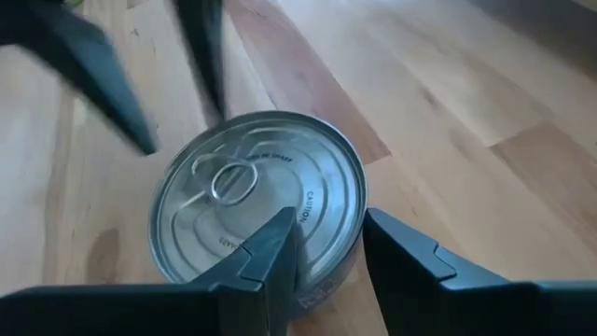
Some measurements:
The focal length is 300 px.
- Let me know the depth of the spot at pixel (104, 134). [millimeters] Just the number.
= 197
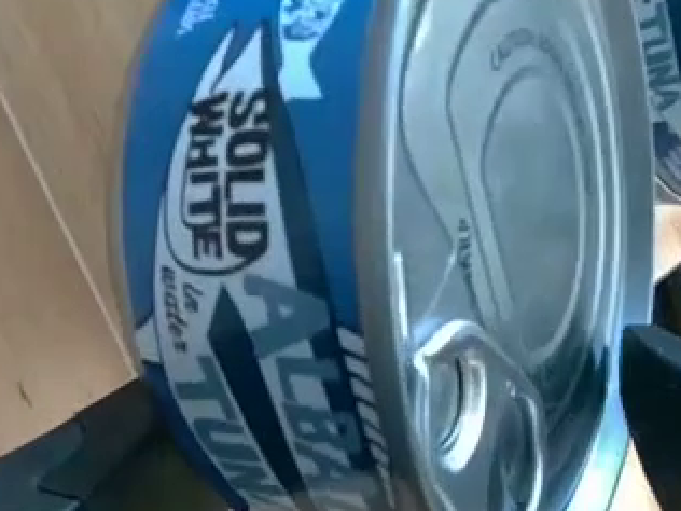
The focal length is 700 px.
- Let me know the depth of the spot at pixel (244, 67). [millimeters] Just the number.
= 68
